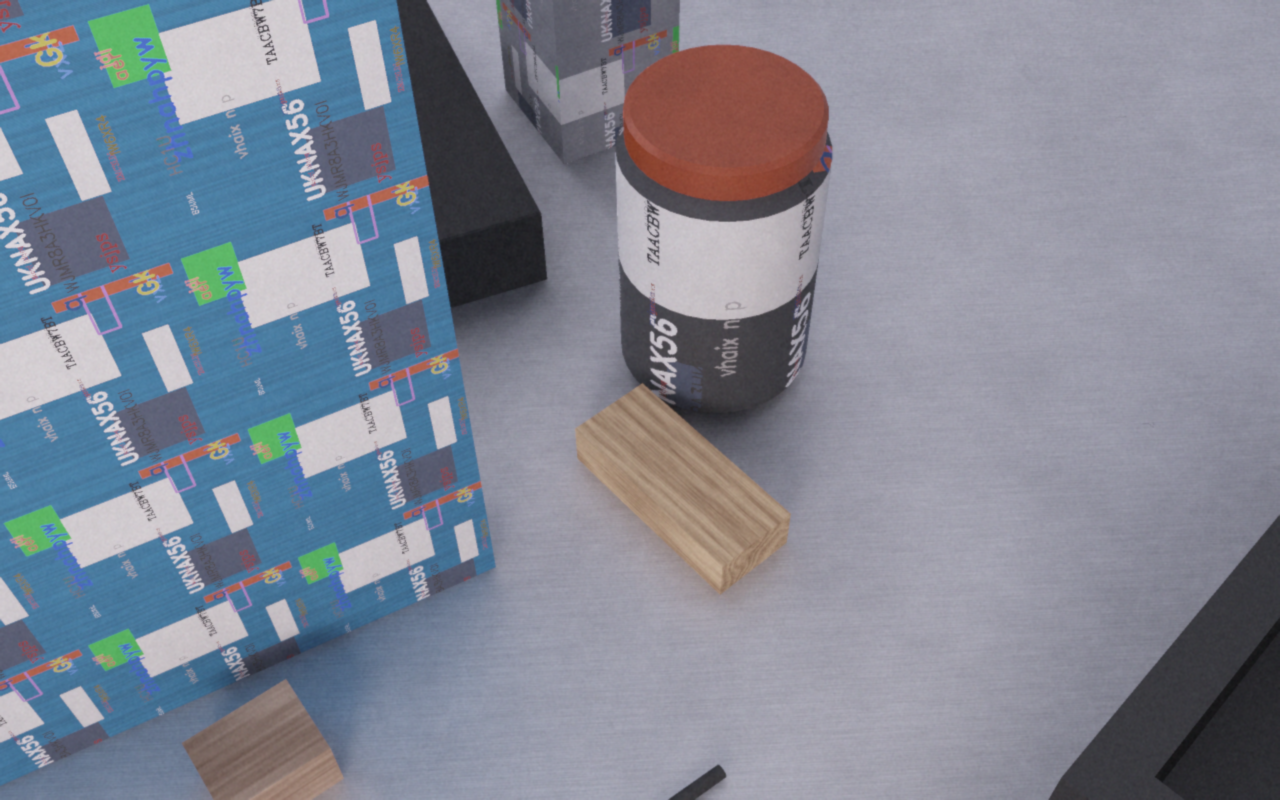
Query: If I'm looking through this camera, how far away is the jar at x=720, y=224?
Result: 45.2 cm.
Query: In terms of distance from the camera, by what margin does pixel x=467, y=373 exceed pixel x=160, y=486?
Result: 17.8 cm.
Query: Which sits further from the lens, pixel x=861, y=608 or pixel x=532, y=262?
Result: Pixel x=532, y=262.
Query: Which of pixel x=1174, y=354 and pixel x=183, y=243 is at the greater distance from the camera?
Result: Pixel x=1174, y=354.
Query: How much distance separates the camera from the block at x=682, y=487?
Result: 49.2 cm.
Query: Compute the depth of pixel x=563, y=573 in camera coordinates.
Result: 49.2 cm.
